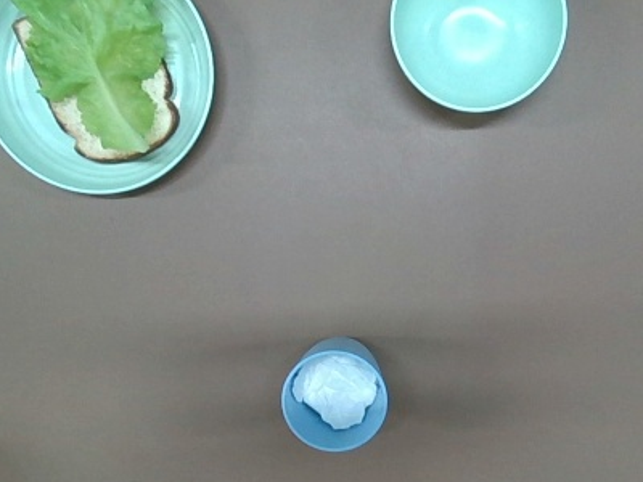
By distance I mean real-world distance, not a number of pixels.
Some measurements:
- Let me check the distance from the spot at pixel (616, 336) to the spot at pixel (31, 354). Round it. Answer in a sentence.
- The estimated distance from the spot at pixel (31, 354) to the spot at pixel (616, 336) is 53 centimeters.
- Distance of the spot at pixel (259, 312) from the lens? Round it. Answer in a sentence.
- Seen from the camera, the spot at pixel (259, 312) lies at a depth of 56 centimeters.
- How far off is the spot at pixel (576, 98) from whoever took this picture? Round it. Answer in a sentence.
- The depth at the spot at pixel (576, 98) is 53 centimeters.
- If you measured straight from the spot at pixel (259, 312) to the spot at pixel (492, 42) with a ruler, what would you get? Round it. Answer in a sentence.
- The Euclidean distance from the spot at pixel (259, 312) to the spot at pixel (492, 42) measures 30 centimeters.
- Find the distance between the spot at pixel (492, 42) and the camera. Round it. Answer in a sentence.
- Looking through the camera, the spot at pixel (492, 42) is about 52 centimeters away.
